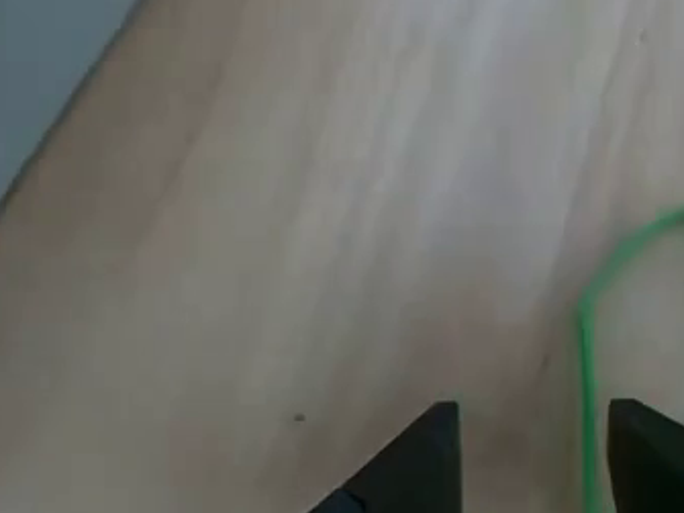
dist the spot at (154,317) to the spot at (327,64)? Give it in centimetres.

5 cm

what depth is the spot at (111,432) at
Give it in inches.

5 in

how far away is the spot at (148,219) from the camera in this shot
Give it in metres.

0.12 m

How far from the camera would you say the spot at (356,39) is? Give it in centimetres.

12 cm

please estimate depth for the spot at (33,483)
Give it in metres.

0.12 m

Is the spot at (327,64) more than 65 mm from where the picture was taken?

Yep

